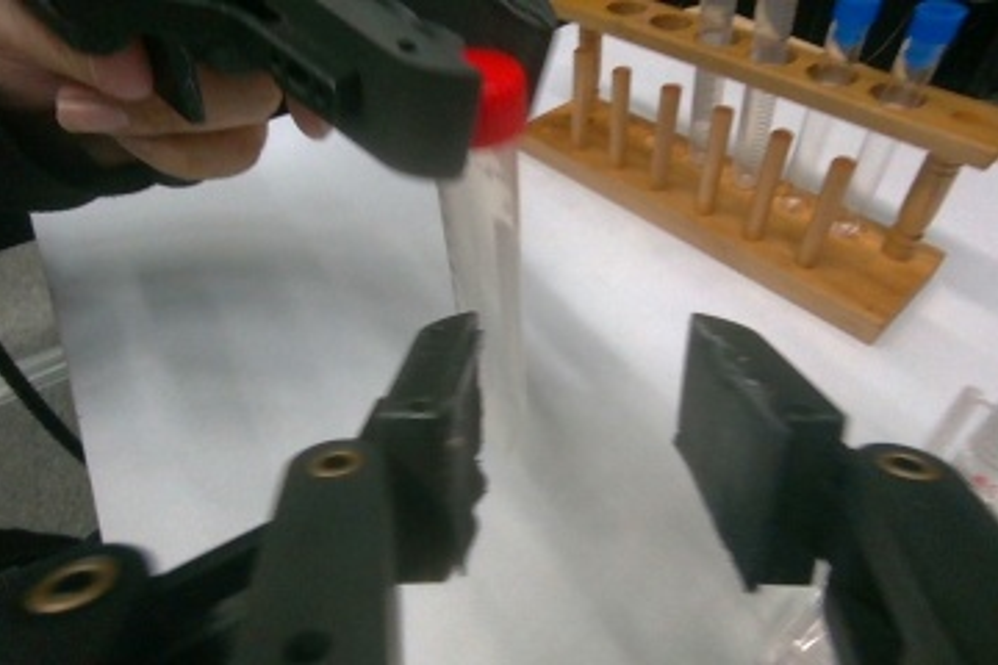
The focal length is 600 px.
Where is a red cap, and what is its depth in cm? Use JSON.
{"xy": [500, 120], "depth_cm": 10.7}
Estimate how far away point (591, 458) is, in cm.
24.1
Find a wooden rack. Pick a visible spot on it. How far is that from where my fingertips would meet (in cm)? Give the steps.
Where the fingertips would meet: pixel (570, 378), depth ≈ 11.2 cm
Wooden rack: pixel (855, 275), depth ≈ 28.3 cm
Ahead = object depth - fingertip depth = 28.3 - 11.2 = 17.1 cm
Right of the fingertips ≈ 14.9 cm
Down from the fingertips ≈ -3.6 cm
Distance = sqrt(ahead^2 + right^2 + down^2) = sqrt(17.1^2 + 14.9^2 + (-3.6)^2) = 23.0 cm
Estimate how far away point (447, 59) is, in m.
0.093
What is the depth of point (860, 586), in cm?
6.7
